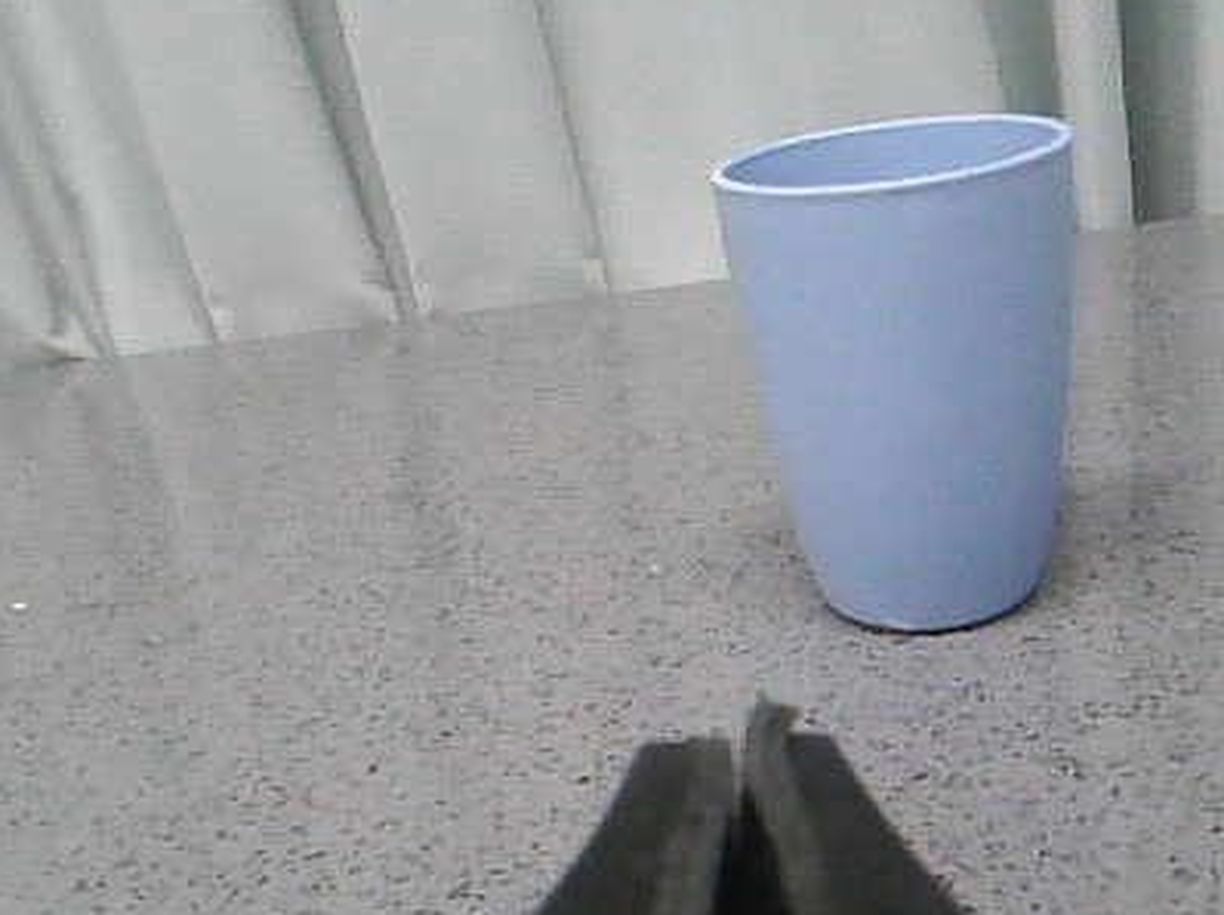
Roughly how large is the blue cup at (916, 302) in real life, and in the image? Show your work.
Physical span ≈ 12.1 cm
Edge pixels: (887, 125), (970, 624)
Span in pixels = √((970 − 887)² + (624 − 125)²) = 506 px
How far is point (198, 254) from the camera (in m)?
0.681
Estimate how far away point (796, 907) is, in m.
0.091
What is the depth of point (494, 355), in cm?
61.6
